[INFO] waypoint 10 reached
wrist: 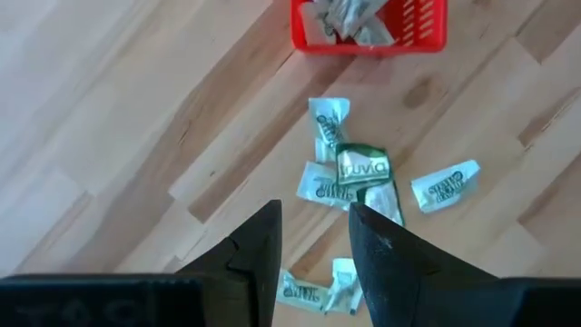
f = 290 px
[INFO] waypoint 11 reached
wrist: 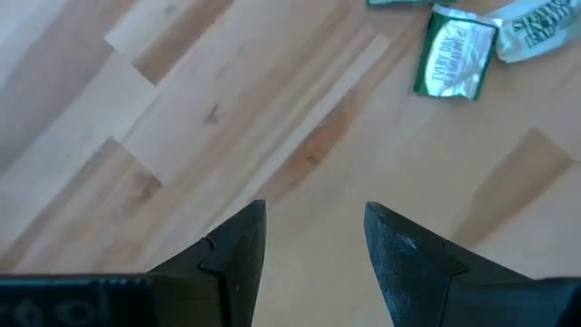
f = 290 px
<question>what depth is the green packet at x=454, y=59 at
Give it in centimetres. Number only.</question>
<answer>16.8</answer>
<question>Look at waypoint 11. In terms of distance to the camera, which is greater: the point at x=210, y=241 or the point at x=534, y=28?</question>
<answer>point at x=534, y=28</answer>
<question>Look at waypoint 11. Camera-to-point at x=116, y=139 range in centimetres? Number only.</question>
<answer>17.4</answer>
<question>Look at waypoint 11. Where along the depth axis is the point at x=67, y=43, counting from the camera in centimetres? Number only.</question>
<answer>17.7</answer>
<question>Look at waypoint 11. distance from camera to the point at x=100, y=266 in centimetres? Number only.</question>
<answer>17.2</answer>
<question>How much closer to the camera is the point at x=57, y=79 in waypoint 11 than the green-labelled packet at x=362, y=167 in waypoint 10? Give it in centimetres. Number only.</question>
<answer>9.1</answer>
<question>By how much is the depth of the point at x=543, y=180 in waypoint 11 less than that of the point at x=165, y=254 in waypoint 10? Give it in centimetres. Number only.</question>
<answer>10.1</answer>
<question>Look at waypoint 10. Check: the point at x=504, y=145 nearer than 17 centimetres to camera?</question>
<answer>Nope</answer>
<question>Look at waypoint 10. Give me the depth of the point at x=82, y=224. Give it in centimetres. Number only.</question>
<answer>26.5</answer>
